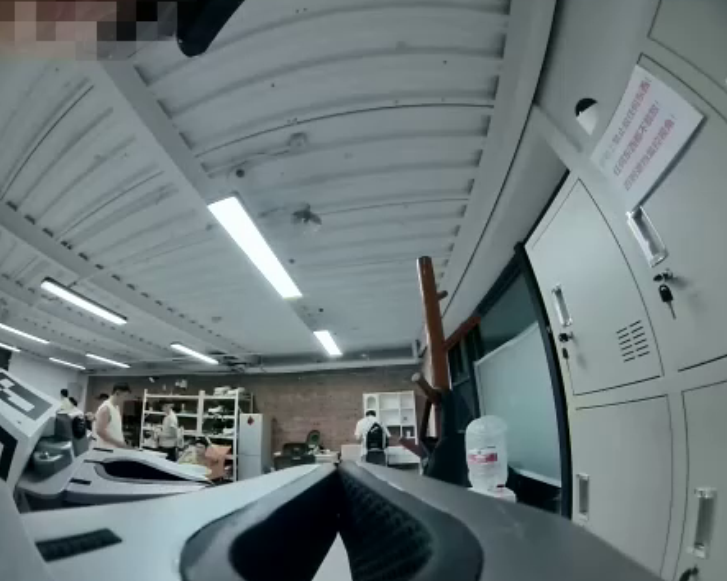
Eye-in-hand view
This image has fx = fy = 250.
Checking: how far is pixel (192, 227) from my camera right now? 184 cm
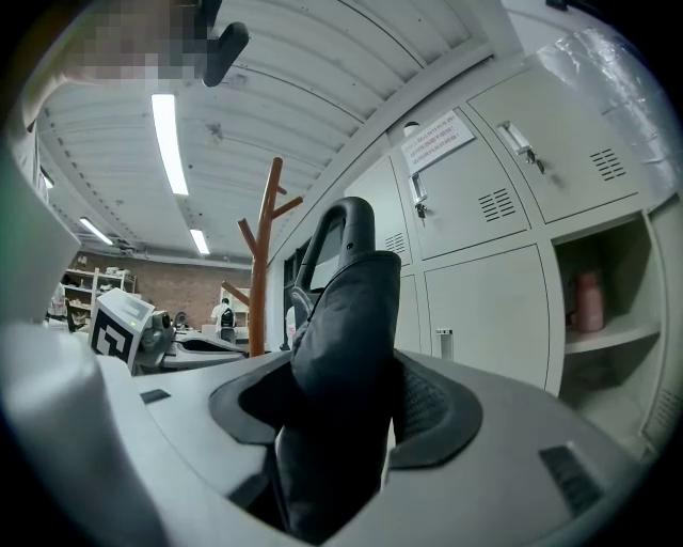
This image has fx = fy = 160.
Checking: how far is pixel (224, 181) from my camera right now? 165 cm
